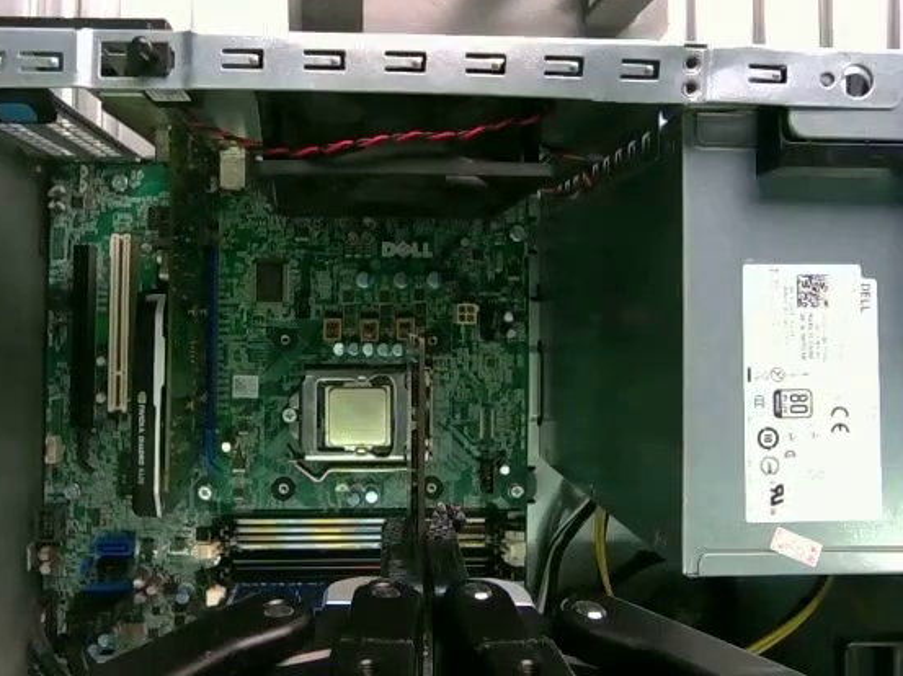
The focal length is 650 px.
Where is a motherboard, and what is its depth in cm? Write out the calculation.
Location: (247, 356)
Endpoints: (45, 396), (525, 399)
Apparent size = sqrt((525 - 45)^2 + (399 - 396)^2) = 480 px
True size ≈ 24.3 cm
Depth = focal length * true size / apparent size = 650 * 24.3 / 480 = 32.9 cm
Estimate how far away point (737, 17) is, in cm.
35.8
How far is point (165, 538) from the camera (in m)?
0.32
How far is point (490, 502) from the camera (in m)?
0.33
